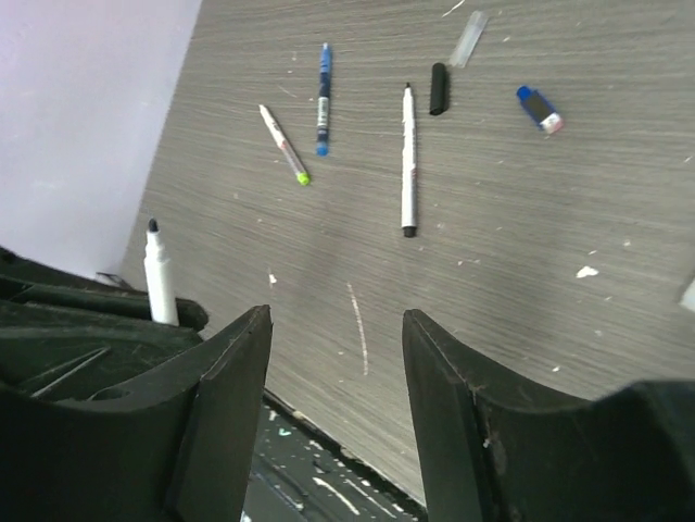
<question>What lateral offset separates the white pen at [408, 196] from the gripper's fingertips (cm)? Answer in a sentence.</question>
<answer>It comes to 5.5 cm right.</answer>
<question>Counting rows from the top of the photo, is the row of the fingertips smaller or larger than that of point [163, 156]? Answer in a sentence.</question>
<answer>The row number is larger for the fingertips.</answer>
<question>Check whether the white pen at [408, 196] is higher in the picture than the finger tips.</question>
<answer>Yes.</answer>
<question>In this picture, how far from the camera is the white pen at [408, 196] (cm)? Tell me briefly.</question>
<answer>33.9 cm or so.</answer>
